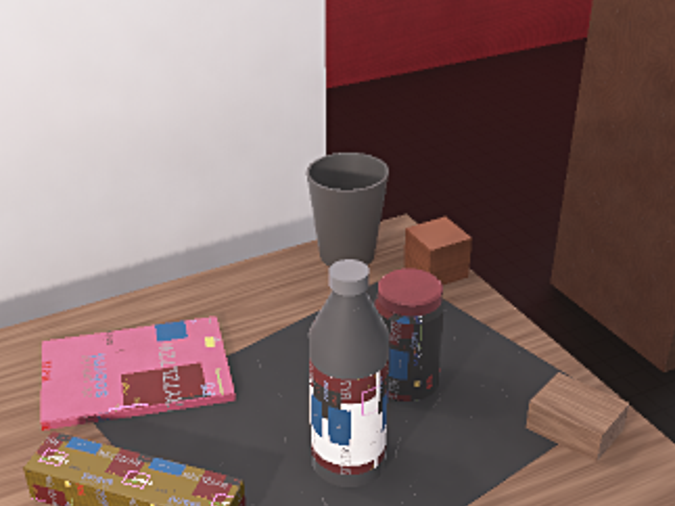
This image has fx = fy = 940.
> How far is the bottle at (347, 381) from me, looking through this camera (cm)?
about 73.3 centimetres
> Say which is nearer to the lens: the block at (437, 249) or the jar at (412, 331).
the jar
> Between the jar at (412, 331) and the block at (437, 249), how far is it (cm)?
about 20.0 centimetres
